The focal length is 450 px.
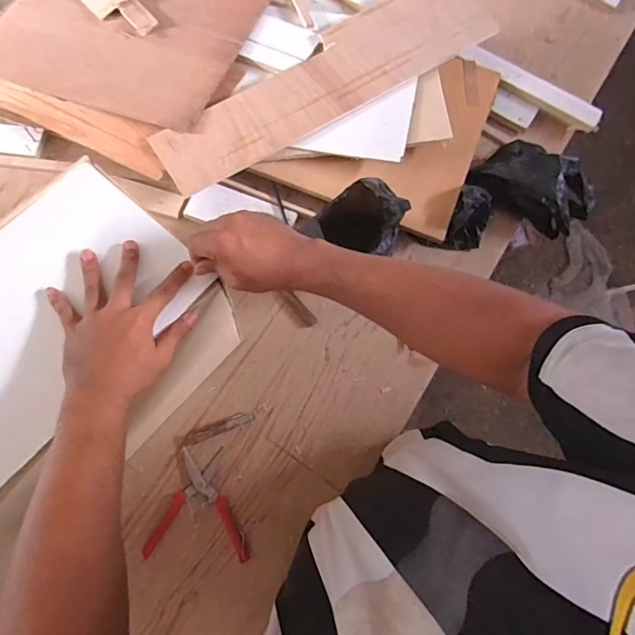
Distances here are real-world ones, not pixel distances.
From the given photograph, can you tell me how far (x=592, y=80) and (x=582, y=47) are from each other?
0.288 feet

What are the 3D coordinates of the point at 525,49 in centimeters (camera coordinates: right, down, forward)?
(49.4, -64.0, 105.7)

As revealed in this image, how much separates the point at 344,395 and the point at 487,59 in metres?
0.787

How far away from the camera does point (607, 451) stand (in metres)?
0.281

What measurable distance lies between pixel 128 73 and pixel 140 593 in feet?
2.975

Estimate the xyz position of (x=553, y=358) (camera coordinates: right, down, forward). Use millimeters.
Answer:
(180, 30, 353)

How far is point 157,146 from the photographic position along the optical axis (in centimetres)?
81.4

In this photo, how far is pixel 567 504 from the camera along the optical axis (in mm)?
281

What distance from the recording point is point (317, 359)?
0.795m

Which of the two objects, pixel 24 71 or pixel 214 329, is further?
pixel 24 71

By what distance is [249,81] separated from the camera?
2.911 ft

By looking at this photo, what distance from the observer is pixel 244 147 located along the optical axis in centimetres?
82.3

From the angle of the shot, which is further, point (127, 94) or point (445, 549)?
point (127, 94)

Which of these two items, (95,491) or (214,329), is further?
(214,329)

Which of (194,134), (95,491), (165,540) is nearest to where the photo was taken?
(95,491)

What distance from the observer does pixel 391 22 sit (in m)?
0.903

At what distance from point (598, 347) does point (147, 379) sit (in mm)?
392

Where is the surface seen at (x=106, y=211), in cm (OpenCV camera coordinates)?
(-25.1, -12.7, 52.2)

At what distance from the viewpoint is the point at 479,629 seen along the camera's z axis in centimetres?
25.4

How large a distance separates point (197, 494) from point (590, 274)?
1.589m

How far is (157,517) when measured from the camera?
703 millimetres

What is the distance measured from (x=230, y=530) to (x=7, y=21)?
1.130 metres

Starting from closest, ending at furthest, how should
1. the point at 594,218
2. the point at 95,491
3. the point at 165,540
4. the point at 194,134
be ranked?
the point at 95,491 → the point at 165,540 → the point at 194,134 → the point at 594,218
